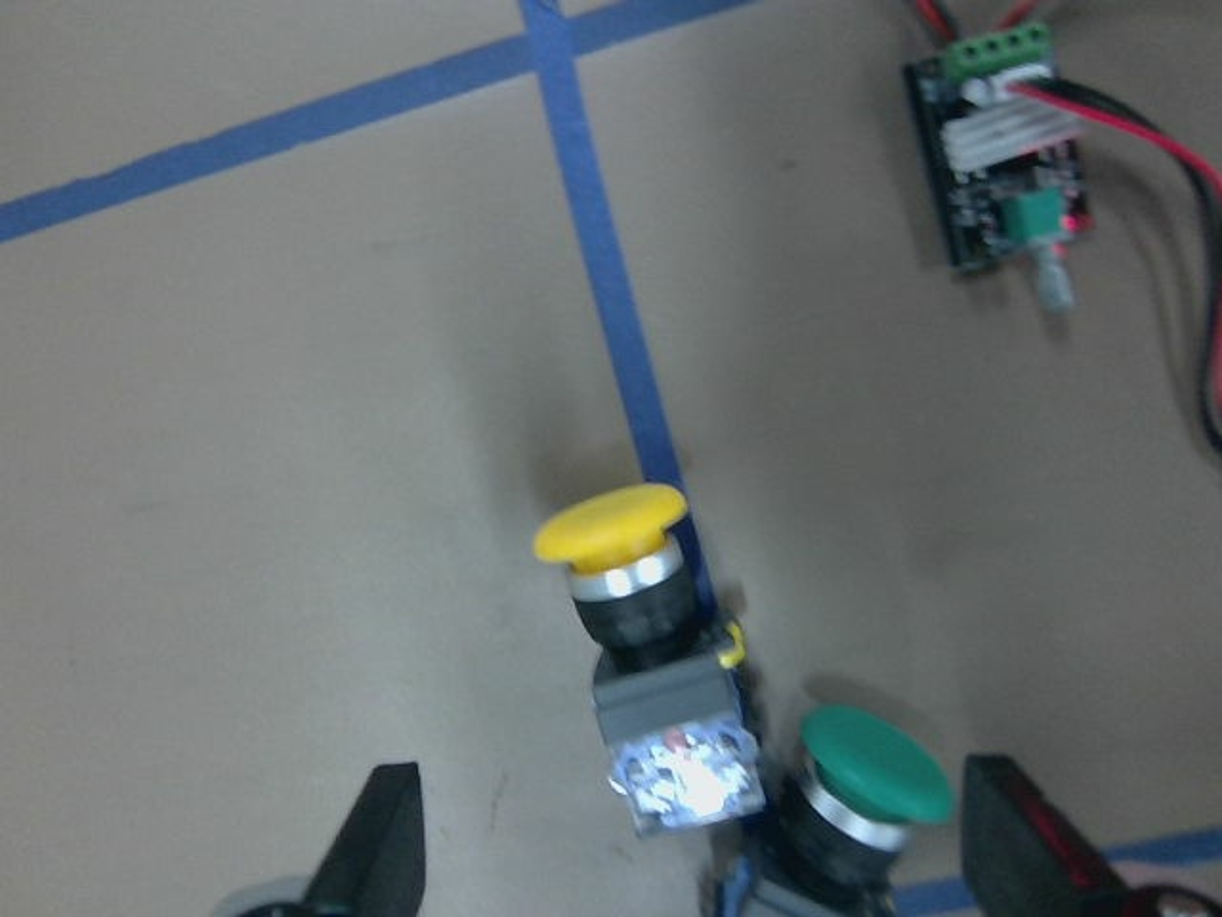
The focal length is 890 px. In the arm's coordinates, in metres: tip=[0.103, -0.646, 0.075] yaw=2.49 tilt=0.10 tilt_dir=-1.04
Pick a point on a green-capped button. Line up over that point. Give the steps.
Green-capped button: pixel (871, 765)
Spot straight below the gripper: (690, 688)
Gap right in the image ~ 0.042 m
Gap up in the image ~ -0.018 m
Image right, in the arm's axes = (cos(yaw), sin(yaw)) = (cos(2.49), sin(2.49)) = (-0.795, 0.606)
Image up, in the arm's axes = (-sin(yaw), cos(yaw)) = (-0.606, -0.795)
Move = gap right * image right + gap up * image up = 0.042 * (-0.795, 0.606) + (-0.018) * (-0.606, -0.795) = (-0.022, 0.040) m
Target = tip + move = (0.103, -0.646) + (-0.022, 0.040) = (0.081, -0.606) m
Length of the move = sqrt((-0.022)**2 + 0.040**2) = 0.046 m
Lined up before the move (within 0.02 m)? 0.046 >= 0.02, so no
